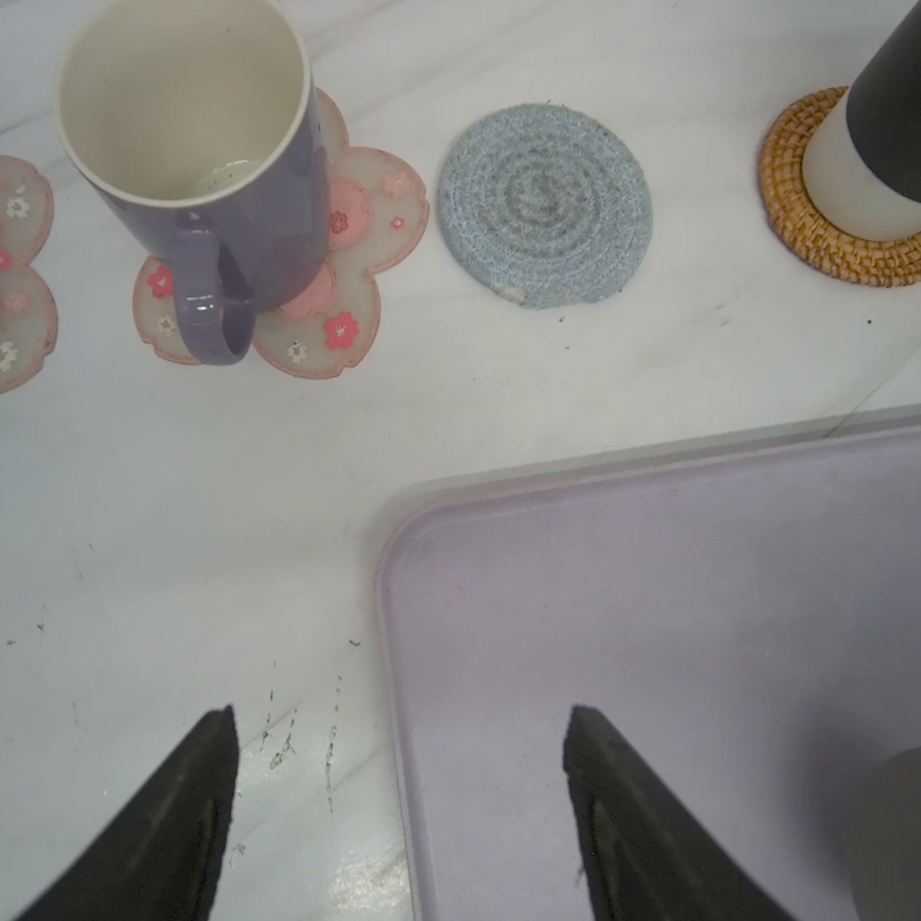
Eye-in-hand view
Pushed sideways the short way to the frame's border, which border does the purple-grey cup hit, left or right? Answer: Left
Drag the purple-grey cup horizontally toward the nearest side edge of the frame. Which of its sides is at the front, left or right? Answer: Left
